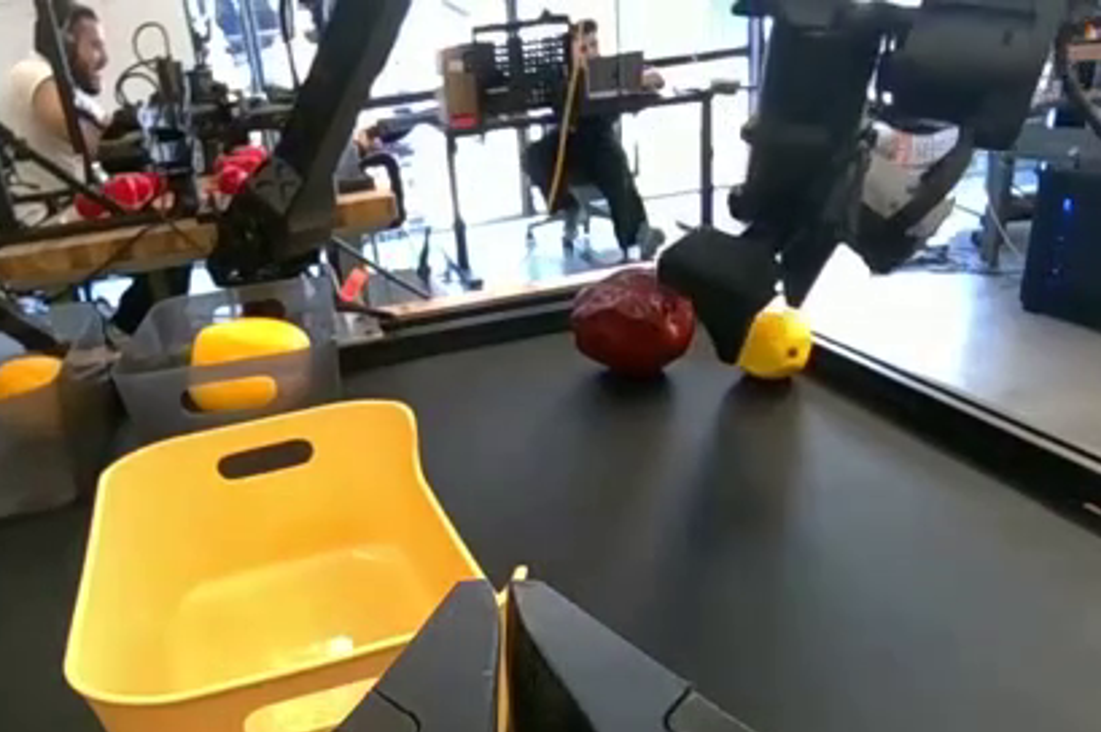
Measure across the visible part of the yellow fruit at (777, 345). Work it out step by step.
Actual span ~ 4.8 cm
Edge pixels: (767, 378), (790, 306)
Span in the image = sqrt((790 - 767)**2 + (378 - 306)**2) = 76 px
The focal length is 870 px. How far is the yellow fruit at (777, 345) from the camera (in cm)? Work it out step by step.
Distance from the camera = focal length * actual span / span in the image = 870 * 4.8 / 76 = 54.9 cm
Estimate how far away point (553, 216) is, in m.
3.51
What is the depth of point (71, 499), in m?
0.56
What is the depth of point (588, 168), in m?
3.46
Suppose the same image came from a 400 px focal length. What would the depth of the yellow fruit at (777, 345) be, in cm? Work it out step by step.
Distance from the camera = focal length * actual span / span in the image = 400 * 4.8 / 76 = 25.3 cm
